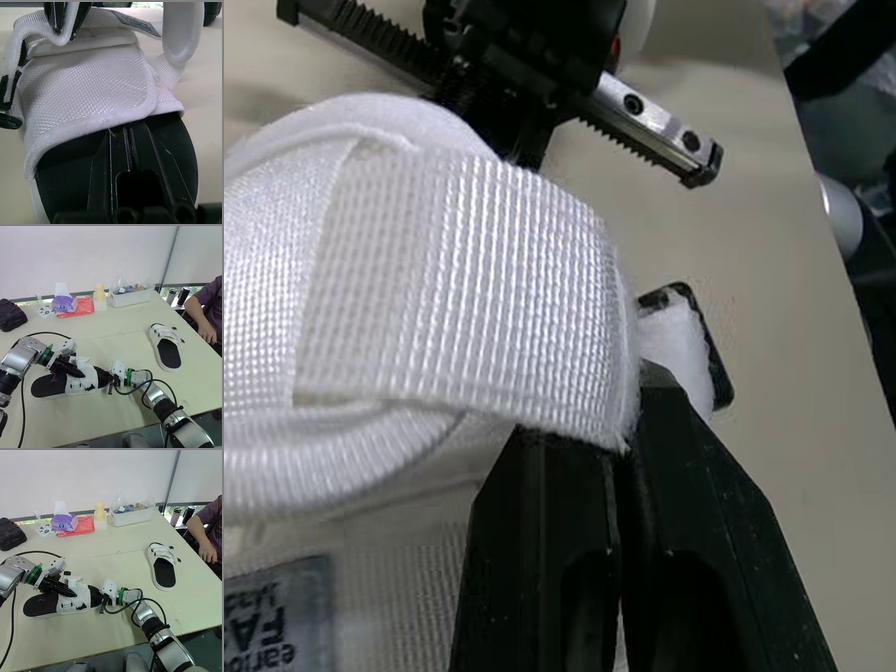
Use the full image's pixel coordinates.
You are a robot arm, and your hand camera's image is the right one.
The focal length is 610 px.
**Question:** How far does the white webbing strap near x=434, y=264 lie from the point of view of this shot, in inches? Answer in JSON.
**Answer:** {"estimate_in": 2.7}

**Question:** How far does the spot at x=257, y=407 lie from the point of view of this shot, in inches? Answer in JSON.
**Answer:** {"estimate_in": 2.7}

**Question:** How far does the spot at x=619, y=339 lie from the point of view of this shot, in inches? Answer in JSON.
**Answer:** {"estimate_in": 2.9}

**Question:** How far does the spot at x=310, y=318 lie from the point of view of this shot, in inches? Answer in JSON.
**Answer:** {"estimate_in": 2.8}

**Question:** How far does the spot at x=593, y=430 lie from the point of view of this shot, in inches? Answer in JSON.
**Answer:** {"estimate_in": 2.6}

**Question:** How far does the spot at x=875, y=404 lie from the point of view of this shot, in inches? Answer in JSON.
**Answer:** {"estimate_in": 9.2}

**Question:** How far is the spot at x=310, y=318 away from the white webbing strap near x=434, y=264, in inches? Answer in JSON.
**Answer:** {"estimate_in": 0.7}

